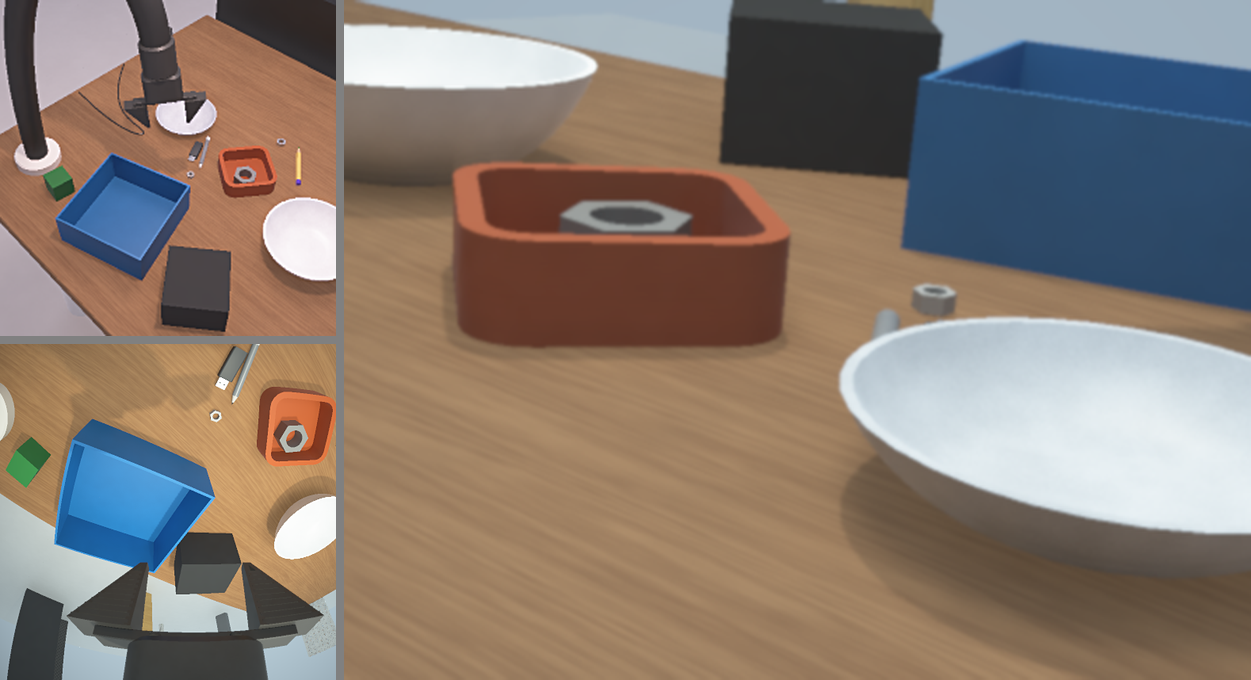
Q1. Work out how far the tray at [299, 411] is from the camera's viewpoint. A rough figure will do.
A1. 22 cm

Q2. Work out how far the box at [205, 562] is from the camera's viewpoint. A rough figure will do.
A2. 32 cm

Q3. Work out how far the plug at [230, 367] is from the camera's viewpoint. A rough figure will do.
A3. 19 cm

Q4. Work out how far the bin at [128, 498] is from the camera's viewpoint. A rough figure will do.
A4. 31 cm

Q5. Work out how far the cube at [27, 461] is from the camera's viewpoint. A rough figure will do.
A5. 22 cm

